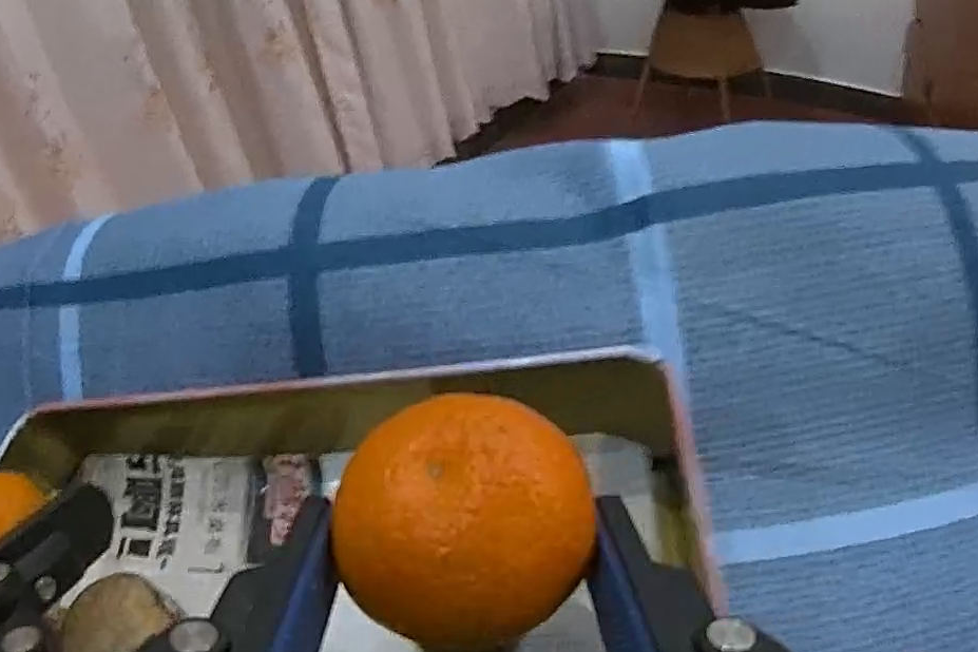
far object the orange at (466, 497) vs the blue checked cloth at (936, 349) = The blue checked cloth.
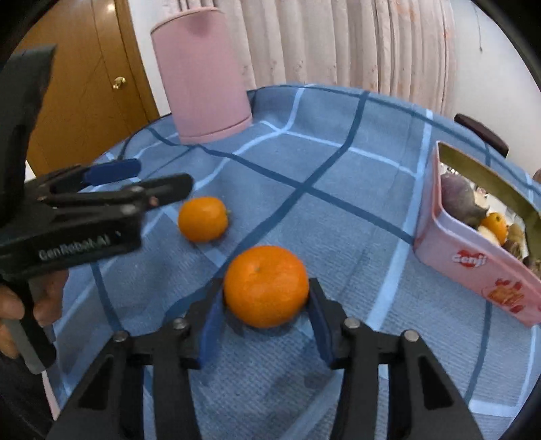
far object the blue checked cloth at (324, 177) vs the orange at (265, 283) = The blue checked cloth.
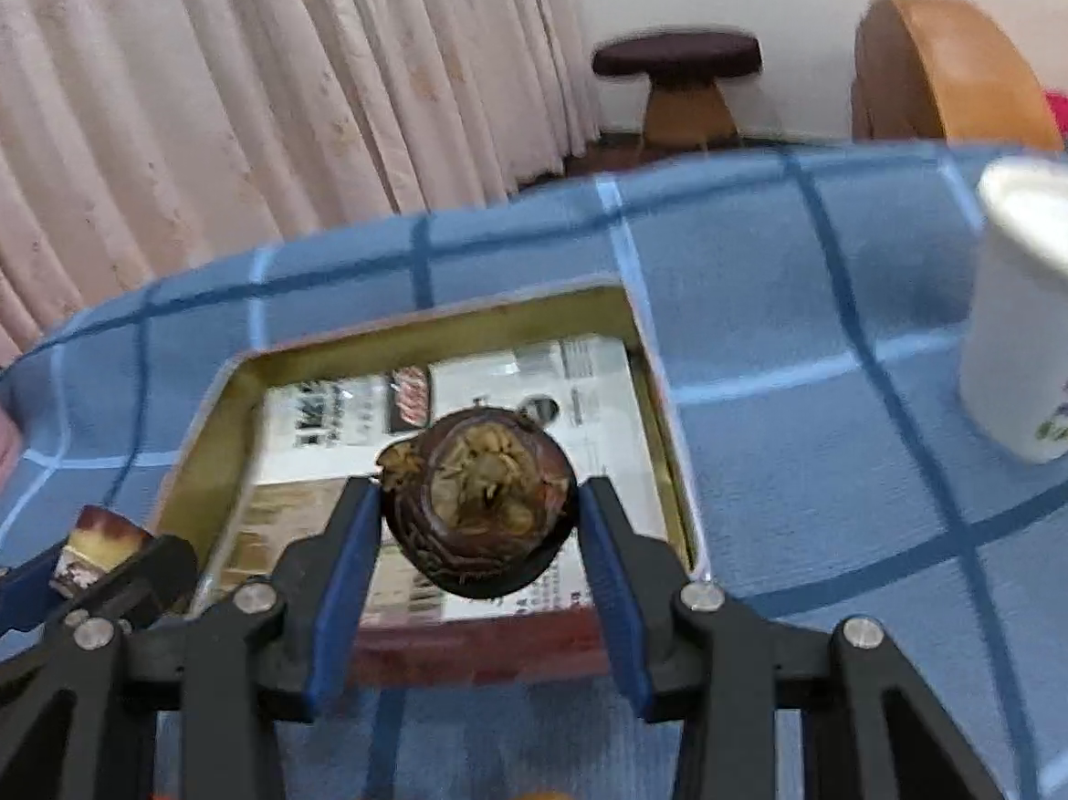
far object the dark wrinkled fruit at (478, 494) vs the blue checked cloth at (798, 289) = The blue checked cloth.
